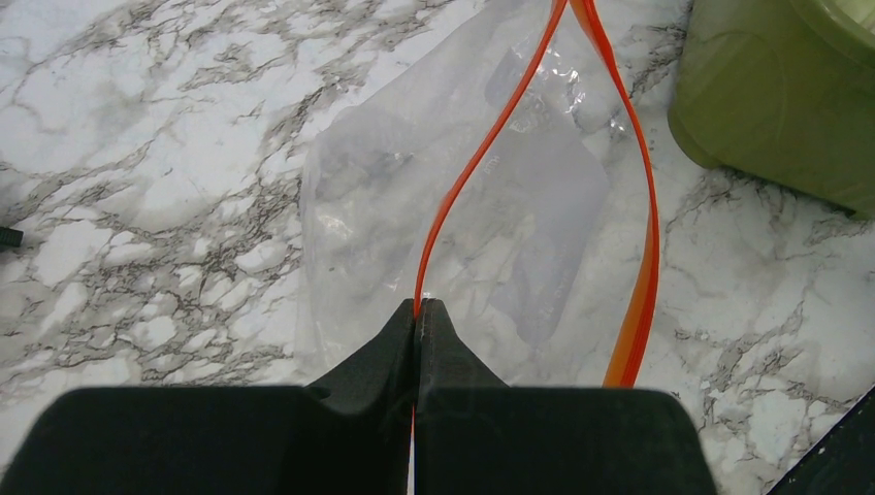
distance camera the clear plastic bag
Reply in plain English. 37.0 cm, roughly.
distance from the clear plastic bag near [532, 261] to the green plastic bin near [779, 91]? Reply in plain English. Close to 20.2 cm.
